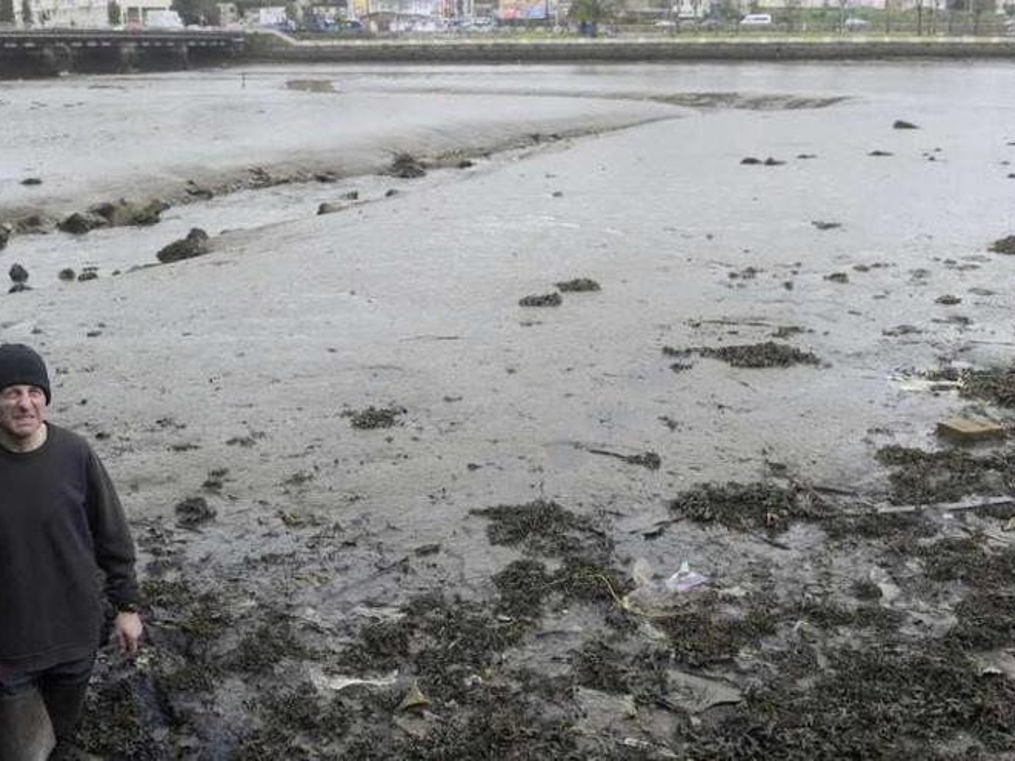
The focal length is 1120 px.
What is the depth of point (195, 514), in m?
6.863
